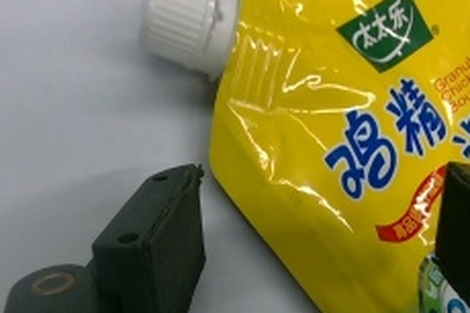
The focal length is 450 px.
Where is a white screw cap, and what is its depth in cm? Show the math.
Location: (189, 23)
Opposite edges: (145, 7), (234, 38)
Span in pixels = √((234 - 145)² + (38 - 7)²) = 94 px
Actual span ≈ 2.1 cm
Depth = focal length · actual span / span in pixels = 450 · 2.1 / 94 = 10.1 cm
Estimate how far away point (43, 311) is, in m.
0.06
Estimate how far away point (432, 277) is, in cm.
11.8
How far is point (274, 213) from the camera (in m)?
0.12
